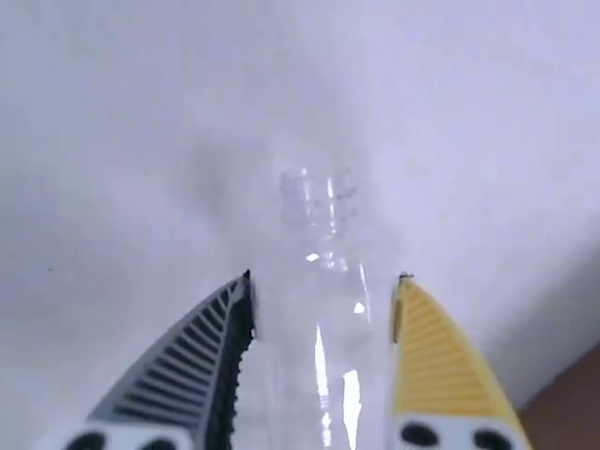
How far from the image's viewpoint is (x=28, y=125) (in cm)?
13.9

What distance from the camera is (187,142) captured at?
0.143m

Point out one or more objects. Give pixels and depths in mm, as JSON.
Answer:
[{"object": "uncapped bottle", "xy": [319, 202], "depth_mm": 144}]

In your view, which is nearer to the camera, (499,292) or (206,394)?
(206,394)

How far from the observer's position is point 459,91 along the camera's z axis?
0.143m

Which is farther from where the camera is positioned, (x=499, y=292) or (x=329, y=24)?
(x=499, y=292)

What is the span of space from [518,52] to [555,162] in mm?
41

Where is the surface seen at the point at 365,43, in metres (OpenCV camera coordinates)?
(0.021, -0.059, 0.138)

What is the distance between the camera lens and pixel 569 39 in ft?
0.458

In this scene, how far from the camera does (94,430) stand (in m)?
0.074

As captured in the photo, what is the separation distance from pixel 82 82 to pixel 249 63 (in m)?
0.054

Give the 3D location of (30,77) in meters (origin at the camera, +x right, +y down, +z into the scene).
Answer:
(-0.086, -0.048, 0.135)

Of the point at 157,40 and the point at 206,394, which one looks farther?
the point at 157,40

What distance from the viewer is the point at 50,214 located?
147 mm

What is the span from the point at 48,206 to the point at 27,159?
17mm

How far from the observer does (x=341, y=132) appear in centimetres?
14.5

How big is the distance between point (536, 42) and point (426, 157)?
0.050 meters

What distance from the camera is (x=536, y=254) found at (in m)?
0.161
